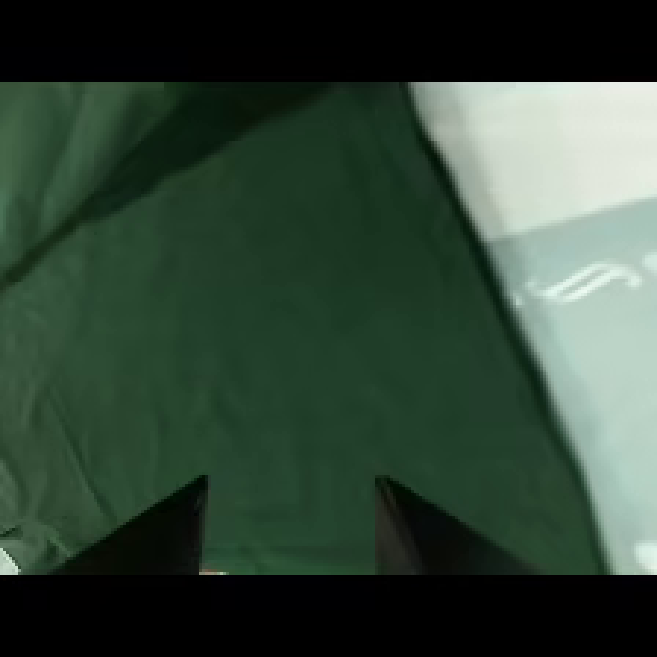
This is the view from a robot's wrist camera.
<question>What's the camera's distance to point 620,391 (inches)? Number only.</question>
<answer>8.0</answer>
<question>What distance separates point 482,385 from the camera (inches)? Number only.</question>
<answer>9.3</answer>
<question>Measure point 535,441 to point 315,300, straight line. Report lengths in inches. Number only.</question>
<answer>4.0</answer>
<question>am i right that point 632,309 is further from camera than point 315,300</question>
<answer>no</answer>
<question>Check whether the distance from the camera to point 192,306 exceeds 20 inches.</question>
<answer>no</answer>
